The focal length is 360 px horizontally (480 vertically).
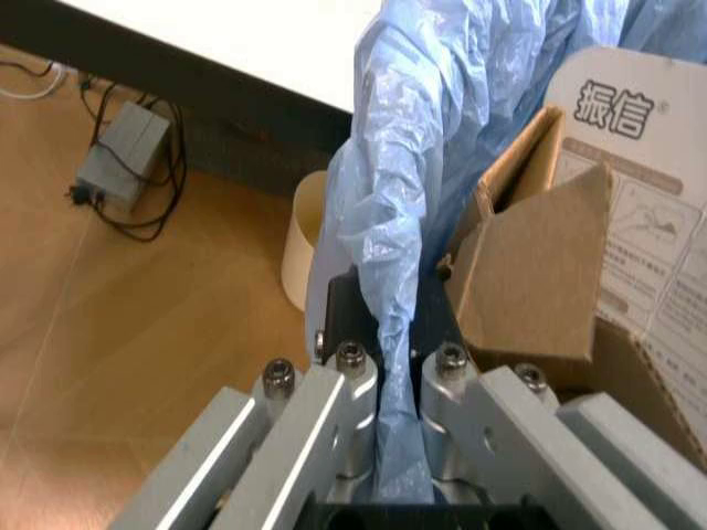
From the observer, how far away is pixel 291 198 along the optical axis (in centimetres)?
115.1

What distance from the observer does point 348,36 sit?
223 mm

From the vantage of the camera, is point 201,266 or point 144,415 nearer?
point 144,415

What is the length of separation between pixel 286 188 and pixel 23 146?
676 millimetres

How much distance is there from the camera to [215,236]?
101.3 centimetres

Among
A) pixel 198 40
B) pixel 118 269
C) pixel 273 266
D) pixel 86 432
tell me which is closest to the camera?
pixel 198 40

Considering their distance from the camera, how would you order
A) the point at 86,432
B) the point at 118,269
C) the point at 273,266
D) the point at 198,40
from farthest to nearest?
the point at 273,266
the point at 118,269
the point at 86,432
the point at 198,40

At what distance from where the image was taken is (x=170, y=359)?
0.841 meters

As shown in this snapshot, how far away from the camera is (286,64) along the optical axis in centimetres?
20.0

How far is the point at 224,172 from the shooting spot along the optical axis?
109.4 centimetres

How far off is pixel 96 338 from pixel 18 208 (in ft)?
1.050

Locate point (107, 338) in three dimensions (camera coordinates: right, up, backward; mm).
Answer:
(-554, -122, -809)

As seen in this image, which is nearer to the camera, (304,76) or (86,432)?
(304,76)

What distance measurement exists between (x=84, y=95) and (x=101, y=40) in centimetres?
110.1

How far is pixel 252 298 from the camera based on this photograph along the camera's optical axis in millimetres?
978

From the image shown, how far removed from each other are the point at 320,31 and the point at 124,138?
3.199 feet

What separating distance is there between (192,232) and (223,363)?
0.301 metres

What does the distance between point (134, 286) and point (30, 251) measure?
22.4 centimetres

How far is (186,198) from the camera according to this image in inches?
40.45

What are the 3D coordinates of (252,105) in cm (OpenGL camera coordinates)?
(-6.0, 7.3, -21.6)

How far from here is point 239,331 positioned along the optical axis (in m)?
0.927

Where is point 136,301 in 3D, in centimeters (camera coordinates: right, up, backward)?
(-52.1, -6.4, -86.4)
